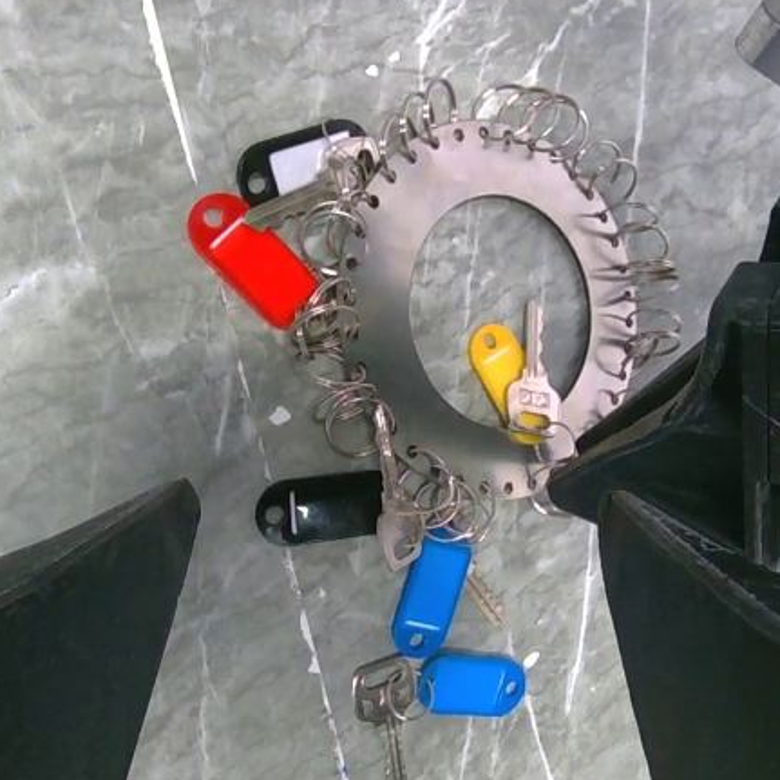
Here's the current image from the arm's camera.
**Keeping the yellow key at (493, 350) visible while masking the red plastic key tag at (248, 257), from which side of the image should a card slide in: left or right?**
left

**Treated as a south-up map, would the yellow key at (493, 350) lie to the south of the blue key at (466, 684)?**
yes

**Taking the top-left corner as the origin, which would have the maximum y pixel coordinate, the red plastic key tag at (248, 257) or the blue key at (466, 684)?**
the blue key

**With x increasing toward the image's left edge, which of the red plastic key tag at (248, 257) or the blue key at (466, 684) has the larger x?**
the red plastic key tag

